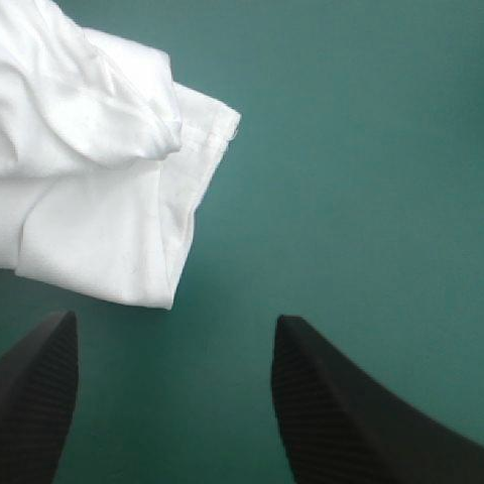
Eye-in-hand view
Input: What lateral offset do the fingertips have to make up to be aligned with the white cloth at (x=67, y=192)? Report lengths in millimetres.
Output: Left: 53 mm.
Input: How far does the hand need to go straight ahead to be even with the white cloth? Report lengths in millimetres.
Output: 133 mm.
